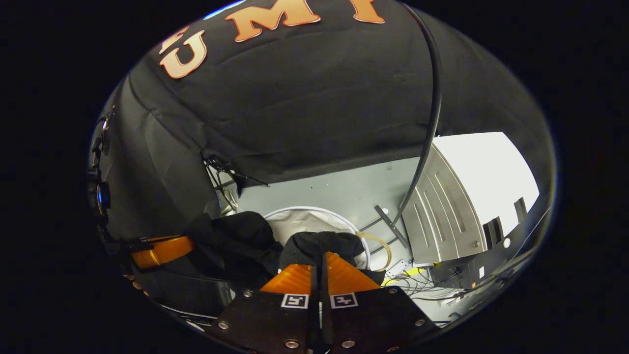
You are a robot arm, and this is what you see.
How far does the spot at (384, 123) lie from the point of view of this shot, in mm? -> 785mm
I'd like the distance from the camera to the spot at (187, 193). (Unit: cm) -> 72cm
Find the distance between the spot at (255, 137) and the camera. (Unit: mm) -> 837mm
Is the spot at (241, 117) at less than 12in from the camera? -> no
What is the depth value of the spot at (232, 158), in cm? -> 97cm
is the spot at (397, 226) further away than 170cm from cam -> no
